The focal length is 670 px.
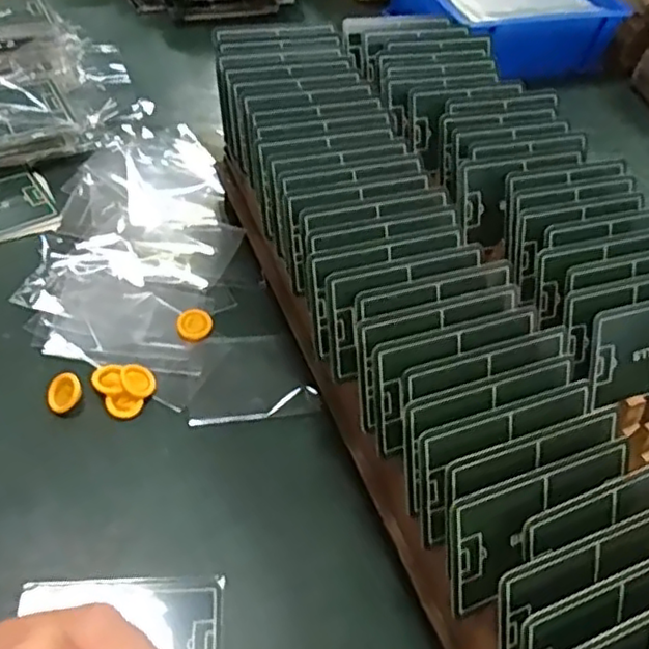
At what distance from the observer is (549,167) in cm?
37.5

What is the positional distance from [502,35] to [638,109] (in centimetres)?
17.3

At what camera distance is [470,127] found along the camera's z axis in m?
0.387

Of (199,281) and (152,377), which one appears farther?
(199,281)

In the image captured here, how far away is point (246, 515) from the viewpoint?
33.9 cm

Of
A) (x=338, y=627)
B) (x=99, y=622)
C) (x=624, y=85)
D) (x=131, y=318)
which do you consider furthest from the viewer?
(x=624, y=85)

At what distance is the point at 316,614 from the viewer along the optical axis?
316mm

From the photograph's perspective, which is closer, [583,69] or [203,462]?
[203,462]

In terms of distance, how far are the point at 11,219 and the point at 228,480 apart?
0.230 meters

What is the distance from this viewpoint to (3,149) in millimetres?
450

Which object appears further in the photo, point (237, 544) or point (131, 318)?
point (131, 318)

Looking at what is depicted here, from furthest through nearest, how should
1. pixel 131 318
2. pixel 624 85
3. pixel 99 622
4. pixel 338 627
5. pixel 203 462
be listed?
1. pixel 624 85
2. pixel 131 318
3. pixel 203 462
4. pixel 338 627
5. pixel 99 622

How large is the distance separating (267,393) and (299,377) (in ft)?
0.067

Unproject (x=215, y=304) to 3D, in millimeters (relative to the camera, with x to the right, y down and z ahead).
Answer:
(-68, -13, 415)

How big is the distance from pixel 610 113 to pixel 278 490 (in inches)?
19.60

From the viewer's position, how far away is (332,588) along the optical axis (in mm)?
323

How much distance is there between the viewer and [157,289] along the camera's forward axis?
41.3 centimetres

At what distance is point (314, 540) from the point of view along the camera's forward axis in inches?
13.23

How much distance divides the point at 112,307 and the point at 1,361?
67 mm

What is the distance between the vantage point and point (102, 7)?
0.626 m

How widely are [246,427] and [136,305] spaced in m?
0.105

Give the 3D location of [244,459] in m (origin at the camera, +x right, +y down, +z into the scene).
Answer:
(-0.043, 0.072, 0.356)

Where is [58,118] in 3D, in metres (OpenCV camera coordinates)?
(-0.187, -0.145, 0.470)
